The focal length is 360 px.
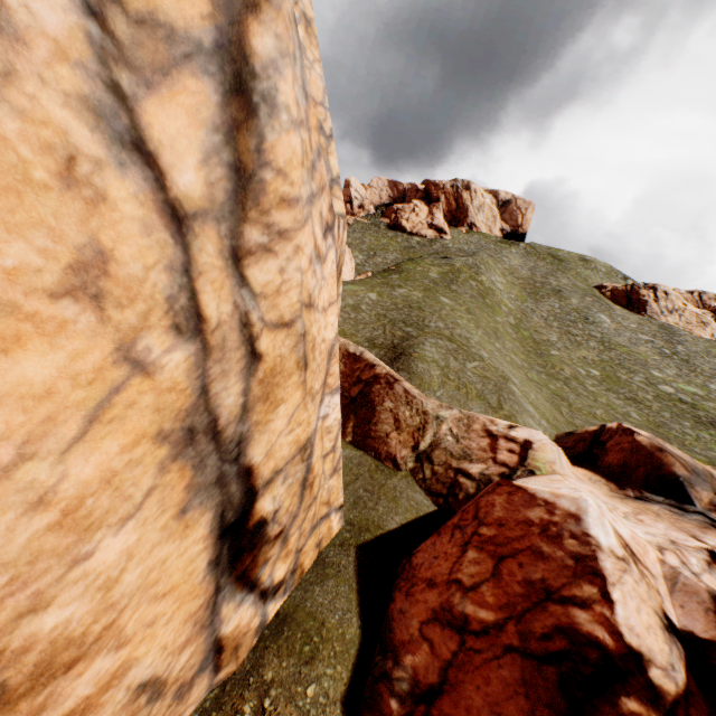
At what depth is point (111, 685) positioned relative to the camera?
414 centimetres

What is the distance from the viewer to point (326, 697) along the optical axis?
662cm

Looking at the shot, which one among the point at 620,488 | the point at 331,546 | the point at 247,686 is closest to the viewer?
the point at 247,686

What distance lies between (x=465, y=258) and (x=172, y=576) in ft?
151

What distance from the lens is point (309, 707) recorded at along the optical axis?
6465mm

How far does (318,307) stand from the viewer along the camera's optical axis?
259 inches

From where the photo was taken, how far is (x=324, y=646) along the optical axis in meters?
7.46

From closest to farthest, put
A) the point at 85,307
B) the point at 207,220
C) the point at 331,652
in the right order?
the point at 85,307
the point at 207,220
the point at 331,652

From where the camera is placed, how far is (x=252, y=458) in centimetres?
549

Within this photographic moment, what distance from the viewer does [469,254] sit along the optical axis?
202 feet

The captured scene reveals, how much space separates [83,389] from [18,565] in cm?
145

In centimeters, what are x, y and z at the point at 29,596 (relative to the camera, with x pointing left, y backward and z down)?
(271, -296, 197)

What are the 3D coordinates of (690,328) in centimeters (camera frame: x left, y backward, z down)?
(-4695, -5050, -418)

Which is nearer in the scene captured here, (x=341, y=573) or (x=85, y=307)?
(x=85, y=307)

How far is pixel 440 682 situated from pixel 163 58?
9.51m

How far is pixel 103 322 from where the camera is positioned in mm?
2854

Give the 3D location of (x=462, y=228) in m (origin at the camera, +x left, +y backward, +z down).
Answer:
(-22.06, -75.50, -27.25)

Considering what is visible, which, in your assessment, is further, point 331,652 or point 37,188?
point 331,652

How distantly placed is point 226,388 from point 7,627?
265 centimetres

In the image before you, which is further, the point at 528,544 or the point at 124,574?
the point at 528,544

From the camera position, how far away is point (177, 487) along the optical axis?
4168mm

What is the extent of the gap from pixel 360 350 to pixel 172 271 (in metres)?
15.1

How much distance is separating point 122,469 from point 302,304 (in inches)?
129
